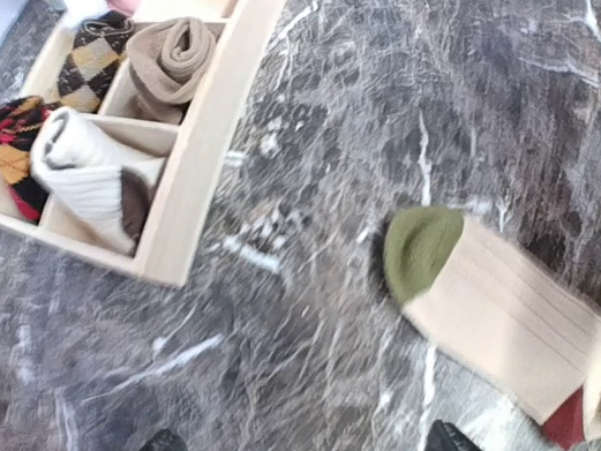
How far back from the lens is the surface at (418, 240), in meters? Approx. 0.214 meters.
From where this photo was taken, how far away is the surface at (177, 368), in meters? Approx. 0.223 meters.
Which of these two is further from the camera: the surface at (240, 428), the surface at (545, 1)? The surface at (545, 1).
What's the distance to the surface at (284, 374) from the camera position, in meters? Approx. 0.214 meters.
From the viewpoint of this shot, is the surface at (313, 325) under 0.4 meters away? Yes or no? Yes.
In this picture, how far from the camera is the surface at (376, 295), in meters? Approx. 0.217 meters.
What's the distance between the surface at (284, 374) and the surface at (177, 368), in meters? Approx. 0.067 meters.
